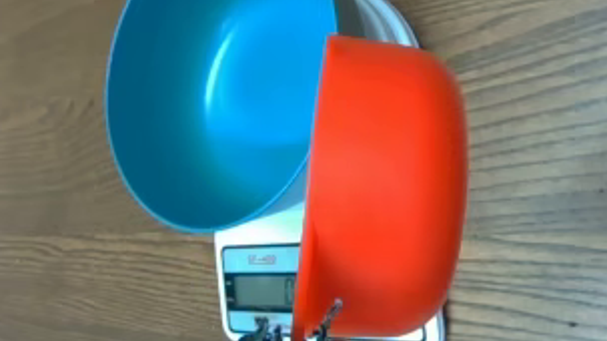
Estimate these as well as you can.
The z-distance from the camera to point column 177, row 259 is 0.482 m.
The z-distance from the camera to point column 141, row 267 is 0.505 m.
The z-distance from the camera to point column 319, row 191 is 0.107 m.
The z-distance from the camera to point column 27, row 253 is 0.603 m.
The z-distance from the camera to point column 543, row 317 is 0.323 m.
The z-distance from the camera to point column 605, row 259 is 0.307 m.
